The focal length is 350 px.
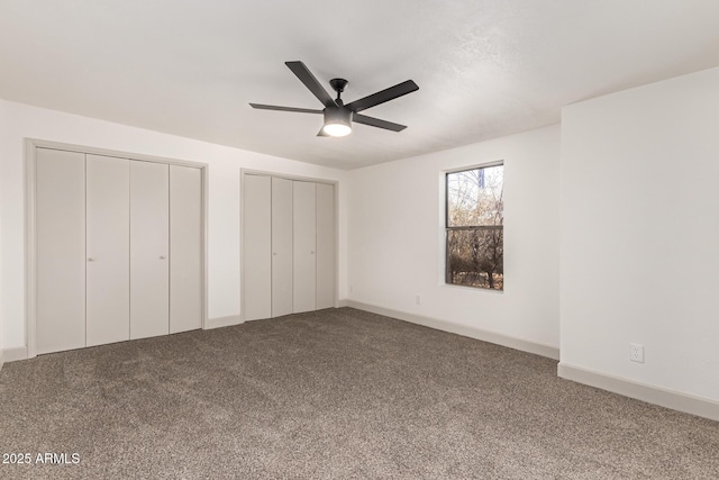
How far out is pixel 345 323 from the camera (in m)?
4.94

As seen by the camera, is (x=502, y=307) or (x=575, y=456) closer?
(x=575, y=456)

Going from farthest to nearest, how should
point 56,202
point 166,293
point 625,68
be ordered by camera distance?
point 166,293
point 56,202
point 625,68

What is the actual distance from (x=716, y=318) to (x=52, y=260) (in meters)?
5.74

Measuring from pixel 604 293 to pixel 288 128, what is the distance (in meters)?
3.40

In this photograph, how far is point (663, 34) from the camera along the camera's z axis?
2018 millimetres

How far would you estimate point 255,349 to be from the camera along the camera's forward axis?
3764 millimetres

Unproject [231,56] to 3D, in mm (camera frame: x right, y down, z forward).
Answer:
(-861, -1236, 2340)

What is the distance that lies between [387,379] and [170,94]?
307cm

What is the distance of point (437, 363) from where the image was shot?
3.38 metres

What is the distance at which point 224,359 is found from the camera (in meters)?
3.44

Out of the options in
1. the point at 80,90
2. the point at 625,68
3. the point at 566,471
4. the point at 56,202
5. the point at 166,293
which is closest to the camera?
the point at 566,471

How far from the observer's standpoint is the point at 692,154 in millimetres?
2465

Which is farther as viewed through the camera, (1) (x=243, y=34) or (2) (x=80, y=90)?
(2) (x=80, y=90)

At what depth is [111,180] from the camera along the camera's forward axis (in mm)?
3893

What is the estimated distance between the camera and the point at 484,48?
2.21m

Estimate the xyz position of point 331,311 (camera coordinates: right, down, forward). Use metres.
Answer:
(-0.45, 1.17, 5.64)

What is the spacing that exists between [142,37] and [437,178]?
11.6 ft

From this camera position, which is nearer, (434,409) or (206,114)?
(434,409)

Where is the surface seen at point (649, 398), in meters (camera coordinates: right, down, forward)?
(2.18, 1.19, 2.60)

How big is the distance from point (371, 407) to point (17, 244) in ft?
12.0

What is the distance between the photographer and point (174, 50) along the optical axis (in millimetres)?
2260

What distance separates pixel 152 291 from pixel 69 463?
260 cm
